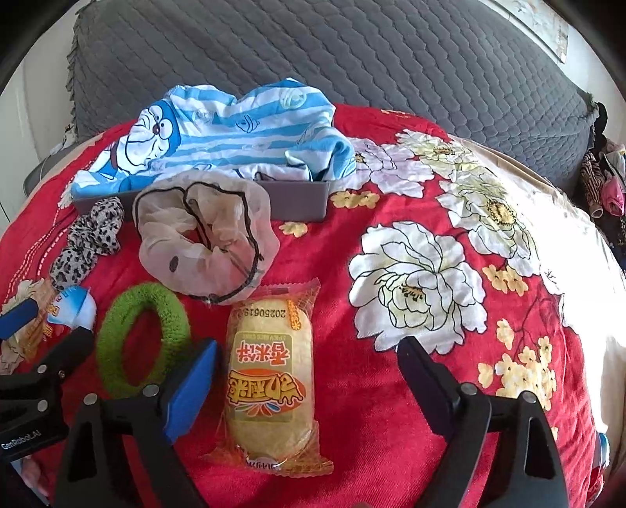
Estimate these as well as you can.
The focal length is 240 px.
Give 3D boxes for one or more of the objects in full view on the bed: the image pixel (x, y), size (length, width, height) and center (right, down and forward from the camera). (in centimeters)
- packaged rice cracker: [269, 425]; [9.8, 4.9, 2.2]; [-2.0, 5.3, 10.1] cm

